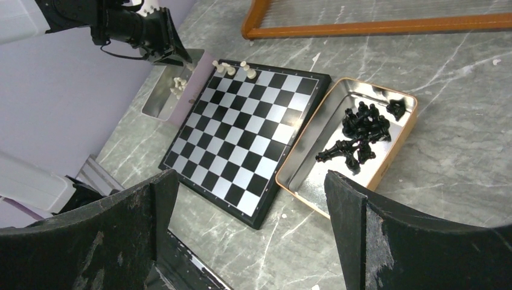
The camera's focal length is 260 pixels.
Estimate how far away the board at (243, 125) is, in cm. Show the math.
Real size ≈ 28.0 cm
Edge pixels: (208, 199), (272, 66)
Size in pixels = √((272 − 208)² + (199 − 66)²) = 148 px
Distance = focal length × real size ÷ size in pixels = 260 × 28.0 ÷ 148 = 49.2 cm
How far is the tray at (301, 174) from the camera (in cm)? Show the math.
Real size ≈ 20.2 cm
Edge pixels: (310, 206), (383, 87)
Size in pixels = √((383 − 310)² + (206 − 87)²) = 140 px
Distance = focal length × real size ÷ size in pixels = 260 × 20.2 ÷ 140 = 37.5 cm
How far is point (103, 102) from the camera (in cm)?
72.8
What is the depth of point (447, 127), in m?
0.344
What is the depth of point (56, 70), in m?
0.631
